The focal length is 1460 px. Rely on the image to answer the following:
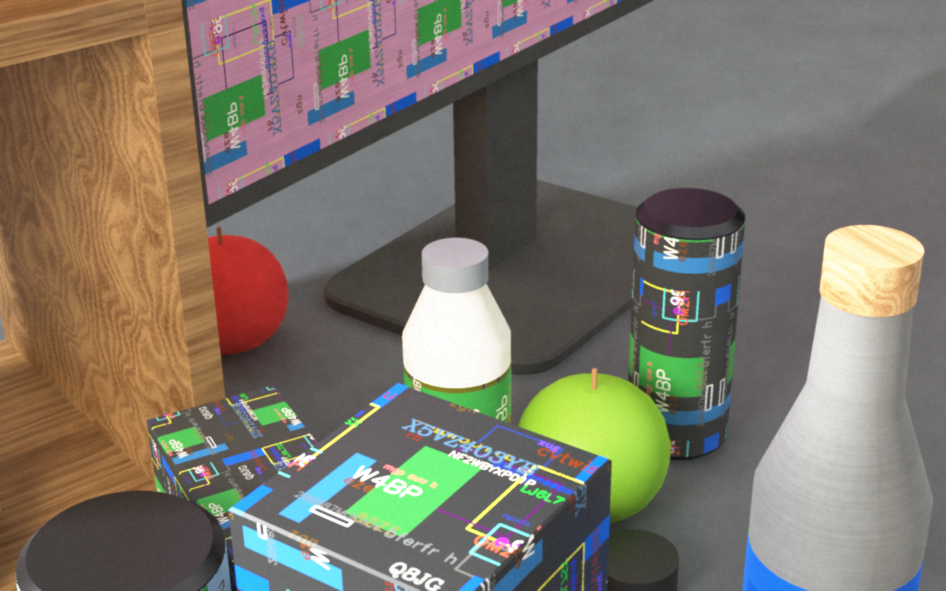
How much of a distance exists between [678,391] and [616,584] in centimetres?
12.2

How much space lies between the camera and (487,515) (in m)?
0.381

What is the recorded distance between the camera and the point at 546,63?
1288 mm

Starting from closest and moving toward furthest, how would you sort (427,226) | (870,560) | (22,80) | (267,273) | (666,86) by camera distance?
(870,560) → (22,80) → (267,273) → (427,226) → (666,86)

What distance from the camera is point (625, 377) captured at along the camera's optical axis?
82.9 centimetres

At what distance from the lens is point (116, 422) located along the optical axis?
2.417 feet

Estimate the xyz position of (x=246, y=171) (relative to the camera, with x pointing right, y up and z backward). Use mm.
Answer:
(-108, 59, -696)

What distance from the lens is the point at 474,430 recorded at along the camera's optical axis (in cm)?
41.6

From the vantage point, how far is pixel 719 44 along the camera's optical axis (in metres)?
1.327

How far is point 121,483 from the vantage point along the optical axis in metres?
0.719

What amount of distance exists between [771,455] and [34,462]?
1.316 feet

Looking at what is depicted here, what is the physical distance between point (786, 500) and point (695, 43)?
35.48 inches

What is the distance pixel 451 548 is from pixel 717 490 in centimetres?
38.8

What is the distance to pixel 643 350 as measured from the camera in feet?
2.406

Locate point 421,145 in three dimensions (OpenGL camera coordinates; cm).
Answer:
(-4.0, 11.6, -113.0)

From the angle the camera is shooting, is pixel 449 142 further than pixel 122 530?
Yes

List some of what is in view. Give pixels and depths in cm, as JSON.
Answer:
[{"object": "can", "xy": [686, 312], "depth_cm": 71.0}, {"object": "monitor", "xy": [383, 79], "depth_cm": 76.4}]

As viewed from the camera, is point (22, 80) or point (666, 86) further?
point (666, 86)
